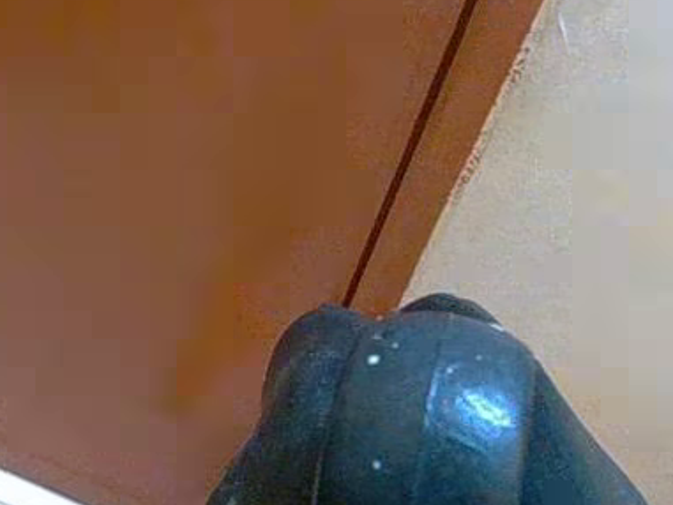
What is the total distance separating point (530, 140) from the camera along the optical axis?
0.469 metres

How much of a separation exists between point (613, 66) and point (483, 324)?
0.414 meters

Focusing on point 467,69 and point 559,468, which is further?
point 467,69

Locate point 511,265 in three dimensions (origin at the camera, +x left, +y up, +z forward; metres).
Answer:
(-0.127, -0.010, 0.519)

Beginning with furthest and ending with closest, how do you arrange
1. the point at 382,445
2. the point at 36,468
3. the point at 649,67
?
the point at 36,468
the point at 649,67
the point at 382,445

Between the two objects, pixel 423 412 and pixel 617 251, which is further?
pixel 617 251

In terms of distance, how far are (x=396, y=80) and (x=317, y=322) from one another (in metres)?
0.411

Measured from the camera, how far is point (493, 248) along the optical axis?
516 millimetres

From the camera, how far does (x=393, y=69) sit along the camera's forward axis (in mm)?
470

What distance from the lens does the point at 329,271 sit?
22.38 inches

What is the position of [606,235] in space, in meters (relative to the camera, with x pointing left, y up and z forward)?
(-0.184, 0.011, 0.485)

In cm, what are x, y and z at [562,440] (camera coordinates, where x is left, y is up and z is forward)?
(-2.0, -1.7, 6.2)

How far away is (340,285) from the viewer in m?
0.570

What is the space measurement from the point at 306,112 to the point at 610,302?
254mm

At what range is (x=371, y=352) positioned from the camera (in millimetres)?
61

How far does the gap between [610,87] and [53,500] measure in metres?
0.800

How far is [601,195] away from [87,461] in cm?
62.9

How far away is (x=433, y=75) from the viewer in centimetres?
46.2

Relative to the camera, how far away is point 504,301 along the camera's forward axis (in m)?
0.535

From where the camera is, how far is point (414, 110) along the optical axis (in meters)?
0.478

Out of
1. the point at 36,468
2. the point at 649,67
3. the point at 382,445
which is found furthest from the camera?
the point at 36,468

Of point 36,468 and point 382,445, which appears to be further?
point 36,468

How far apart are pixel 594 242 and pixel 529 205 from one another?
52mm
